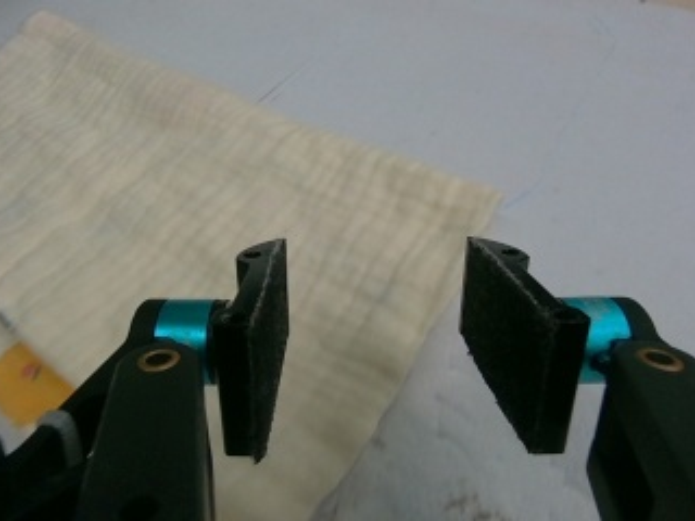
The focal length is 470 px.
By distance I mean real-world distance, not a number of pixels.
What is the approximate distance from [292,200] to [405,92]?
0.085m

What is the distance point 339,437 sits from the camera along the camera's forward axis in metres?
0.133

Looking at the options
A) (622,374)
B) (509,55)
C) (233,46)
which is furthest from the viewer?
(233,46)

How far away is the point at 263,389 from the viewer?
3.06 inches

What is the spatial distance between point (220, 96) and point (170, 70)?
4.3 centimetres

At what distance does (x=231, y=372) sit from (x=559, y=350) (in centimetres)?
4.9

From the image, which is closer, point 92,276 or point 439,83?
point 92,276

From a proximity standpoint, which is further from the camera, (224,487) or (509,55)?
(509,55)

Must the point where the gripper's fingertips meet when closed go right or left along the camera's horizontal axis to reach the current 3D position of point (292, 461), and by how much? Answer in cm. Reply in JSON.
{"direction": "left", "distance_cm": 1.9}

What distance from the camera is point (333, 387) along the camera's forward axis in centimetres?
14.2

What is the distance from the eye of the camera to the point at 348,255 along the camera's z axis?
171 millimetres

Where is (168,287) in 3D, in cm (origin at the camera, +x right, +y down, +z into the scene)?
(-6.4, 1.0, 16.6)

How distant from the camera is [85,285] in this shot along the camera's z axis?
16.8cm

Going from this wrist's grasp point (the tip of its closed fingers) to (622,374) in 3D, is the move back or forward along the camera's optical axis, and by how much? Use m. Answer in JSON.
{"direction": "back", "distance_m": 0.046}

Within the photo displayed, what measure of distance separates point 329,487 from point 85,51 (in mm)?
277

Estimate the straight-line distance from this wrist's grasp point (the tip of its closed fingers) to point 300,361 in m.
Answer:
0.047

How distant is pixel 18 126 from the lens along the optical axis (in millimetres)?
230

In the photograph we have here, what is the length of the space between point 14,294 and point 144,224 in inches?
2.06

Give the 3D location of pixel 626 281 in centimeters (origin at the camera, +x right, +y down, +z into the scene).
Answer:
(9.2, 0.7, 16.0)

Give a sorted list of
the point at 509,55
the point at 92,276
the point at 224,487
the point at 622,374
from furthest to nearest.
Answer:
the point at 509,55
the point at 92,276
the point at 224,487
the point at 622,374

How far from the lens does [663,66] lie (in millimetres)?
229

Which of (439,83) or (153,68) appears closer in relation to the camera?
(439,83)

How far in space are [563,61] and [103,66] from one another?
0.244m

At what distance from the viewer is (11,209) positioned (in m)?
0.194

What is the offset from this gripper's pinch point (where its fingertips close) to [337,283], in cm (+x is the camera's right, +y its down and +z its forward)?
(-0.8, 0.2, 5.2)

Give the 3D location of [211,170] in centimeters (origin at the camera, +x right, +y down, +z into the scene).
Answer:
(-5.9, -3.9, 20.2)

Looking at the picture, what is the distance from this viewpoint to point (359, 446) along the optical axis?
0.132 meters
